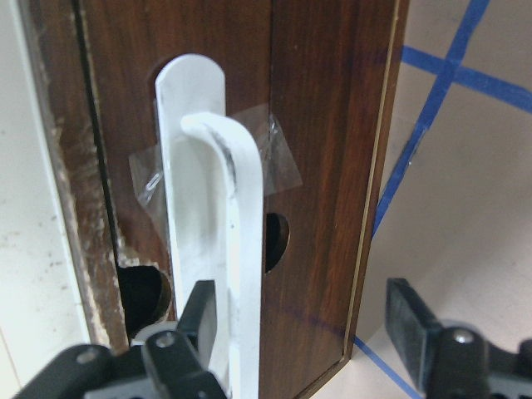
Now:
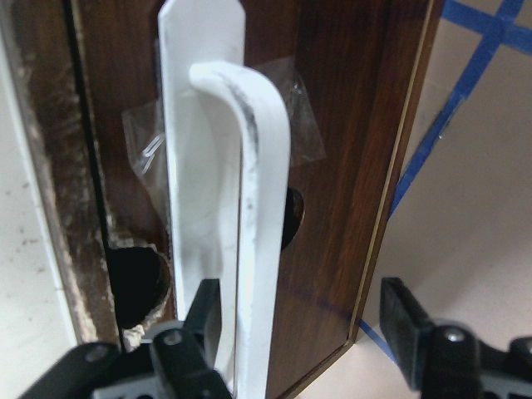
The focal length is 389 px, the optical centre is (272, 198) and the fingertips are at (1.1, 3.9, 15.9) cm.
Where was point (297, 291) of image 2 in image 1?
[288, 307]
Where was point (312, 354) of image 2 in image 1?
[308, 369]
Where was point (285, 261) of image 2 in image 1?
[274, 279]
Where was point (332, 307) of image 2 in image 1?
[325, 323]
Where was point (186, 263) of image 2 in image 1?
[184, 278]
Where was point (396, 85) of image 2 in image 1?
[366, 120]
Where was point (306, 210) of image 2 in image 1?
[291, 232]
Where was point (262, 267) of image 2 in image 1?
[246, 278]
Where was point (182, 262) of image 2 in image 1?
[180, 278]
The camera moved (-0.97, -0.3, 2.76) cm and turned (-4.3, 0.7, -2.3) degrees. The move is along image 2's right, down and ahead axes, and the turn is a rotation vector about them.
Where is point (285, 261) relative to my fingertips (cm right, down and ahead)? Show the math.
Match in image 1: (274, 279)
Lens distortion: small
Corrected for the turn = (274, 279) rotated by (4.3, -0.7, 2.3) degrees = (267, 249)
Parallax in x = 267 − 285 = -18 px
Pixels from centre = 267 − 272 = -5 px
Depth = (focal length × move right − pixels from centre × move ahead) / parallax = (389 × (-0.97) − (-5) × 2.76) / (-18) = (-377.33 − (-13.8)) / (-18) = -363.53 / (-18) = 20.2 cm
Right of the camera = (x − centre x) × depth / focal length = (285 − 272) × 20.2 / 389 = 0.7 cm
Down from the camera = (y − centre y) × depth / focal length = (261 − 198) × 20.2 / 389 = 3.3 cm
From the fingertips = (right, down, depth) − fingertips = (0.7, 3.3, 20.2) − (1.1, 3.9, 15.9) = (-0.4, -0.6, 4.3) cm
Between the fingers? no
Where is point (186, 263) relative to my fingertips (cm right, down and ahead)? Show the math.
Match in image 1: (184, 278)
Lens distortion: small
Corrected for the turn = (184, 278) rotated by (4.3, -0.7, 2.3) degrees = (178, 245)
Parallax in y = 245 − 263 = -18 px
Pixels from centre = 245 − 198 = 47 px
Depth = (focal length × move down − pixels from centre × move ahead) / parallax = (389 × (-0.3) − 47 × 2.76) / (-18) = (-116.7 − 129.72) / (-18) = -246.42 / (-18) = 13.7 cm
Right of the camera = (x − centre x) × depth / focal length = (186 − 272) × 13.7 / 389 = -3.0 cm
Down from the camera = (y − centre y) × depth / focal length = (263 − 198) × 13.7 / 389 = 2.3 cm
From the fingertips = (right, down, depth) − fingertips = (-3.0, 2.3, 13.7) − (1.1, 3.9, 15.9) = (-4.1, -1.6, -2.2) cm
Between the fingers? no
